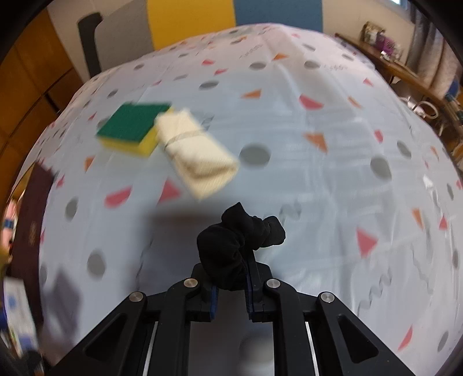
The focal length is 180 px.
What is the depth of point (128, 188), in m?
0.171
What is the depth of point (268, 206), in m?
0.147
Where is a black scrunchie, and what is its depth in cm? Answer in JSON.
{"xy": [237, 246], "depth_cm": 8.5}
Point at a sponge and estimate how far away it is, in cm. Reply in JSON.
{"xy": [133, 127], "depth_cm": 17.5}
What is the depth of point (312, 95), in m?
0.195
